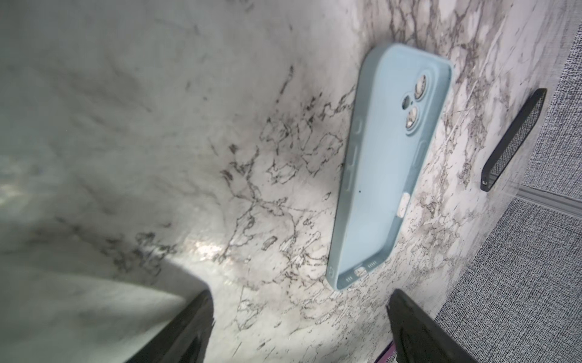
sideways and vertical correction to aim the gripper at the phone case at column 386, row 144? right 0.058 m; up 0.052 m
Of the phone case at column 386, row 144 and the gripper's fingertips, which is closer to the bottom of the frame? the gripper's fingertips
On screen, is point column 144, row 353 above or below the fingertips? below
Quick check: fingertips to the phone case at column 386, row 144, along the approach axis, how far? ~0.066 m
